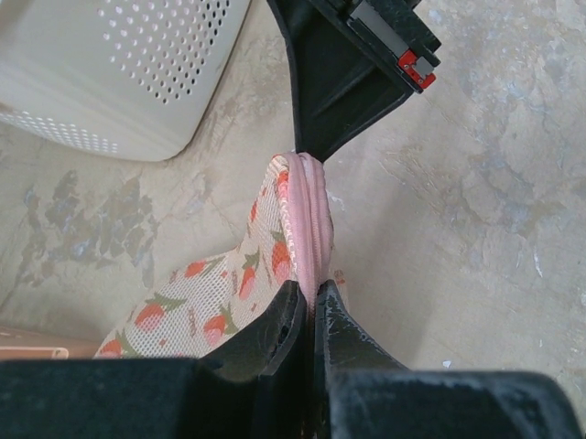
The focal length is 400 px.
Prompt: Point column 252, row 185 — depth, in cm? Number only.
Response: 37

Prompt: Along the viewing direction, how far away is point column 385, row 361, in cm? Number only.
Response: 8

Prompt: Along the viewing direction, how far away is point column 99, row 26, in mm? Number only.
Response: 273

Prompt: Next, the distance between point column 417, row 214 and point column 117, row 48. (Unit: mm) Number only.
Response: 253

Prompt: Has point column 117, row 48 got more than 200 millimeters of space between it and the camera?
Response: Yep

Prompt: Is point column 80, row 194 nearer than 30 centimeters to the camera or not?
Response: Nope

